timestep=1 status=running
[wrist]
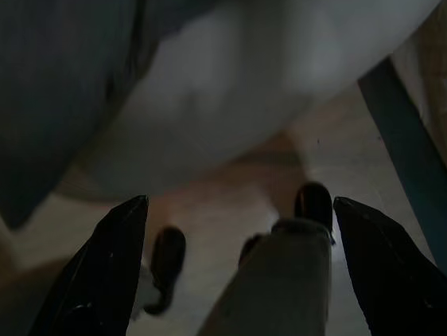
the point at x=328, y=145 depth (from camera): 24 in.
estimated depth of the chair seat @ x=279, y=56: 6 in.
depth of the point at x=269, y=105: 7 in.
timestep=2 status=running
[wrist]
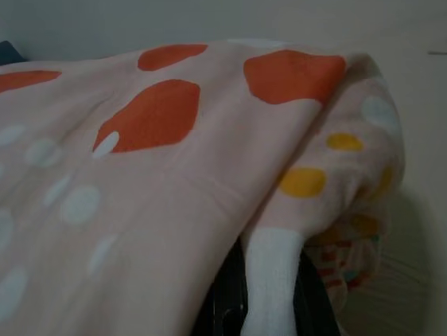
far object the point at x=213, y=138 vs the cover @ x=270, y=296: The point at x=213, y=138.
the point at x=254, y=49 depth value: 6 in.
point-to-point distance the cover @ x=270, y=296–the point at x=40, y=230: 3 in.
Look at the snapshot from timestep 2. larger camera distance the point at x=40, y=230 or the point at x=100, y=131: The point at x=100, y=131.
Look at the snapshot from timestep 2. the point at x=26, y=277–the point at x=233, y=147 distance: 3 in.
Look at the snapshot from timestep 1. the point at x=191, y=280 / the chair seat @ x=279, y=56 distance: 23 in.
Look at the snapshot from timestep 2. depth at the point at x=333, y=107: 4 in.
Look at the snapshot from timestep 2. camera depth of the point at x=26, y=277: 4 in.
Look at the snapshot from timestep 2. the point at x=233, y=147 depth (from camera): 4 in.
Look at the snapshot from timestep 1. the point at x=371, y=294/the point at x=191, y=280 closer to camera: The point at x=371, y=294.
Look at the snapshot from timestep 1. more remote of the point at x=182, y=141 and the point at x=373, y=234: The point at x=182, y=141.
